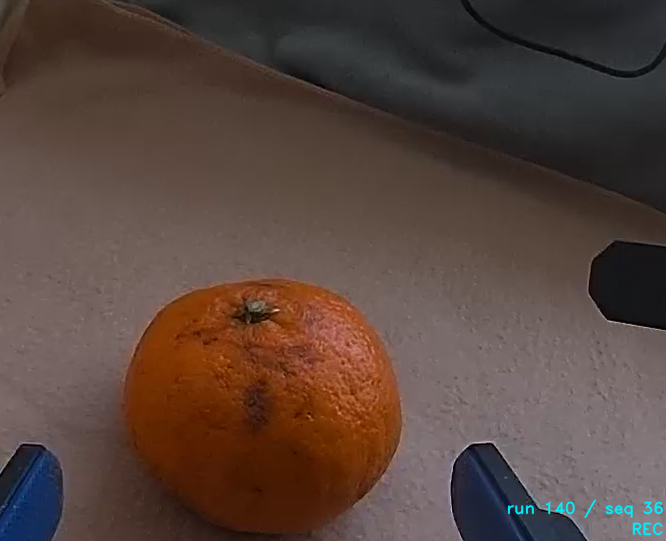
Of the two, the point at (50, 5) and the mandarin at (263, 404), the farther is the point at (50, 5).
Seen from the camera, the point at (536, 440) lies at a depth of 21.8 cm.
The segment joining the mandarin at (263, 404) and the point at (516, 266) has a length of 20.5 cm.
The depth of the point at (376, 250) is 27.2 cm.
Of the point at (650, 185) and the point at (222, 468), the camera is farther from the point at (650, 185).
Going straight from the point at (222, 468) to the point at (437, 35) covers 28.8 cm.
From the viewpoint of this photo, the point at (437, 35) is 33.9 cm away.
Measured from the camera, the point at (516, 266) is 30.4 cm away.
